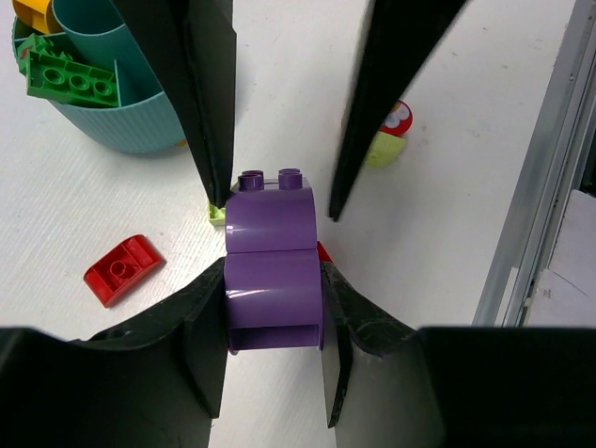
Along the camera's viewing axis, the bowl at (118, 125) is 28.3 cm out.
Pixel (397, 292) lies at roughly 33.7 cm from the camera.
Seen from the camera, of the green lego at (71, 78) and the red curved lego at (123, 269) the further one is the red curved lego.
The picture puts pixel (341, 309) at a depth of 9.3 cm.
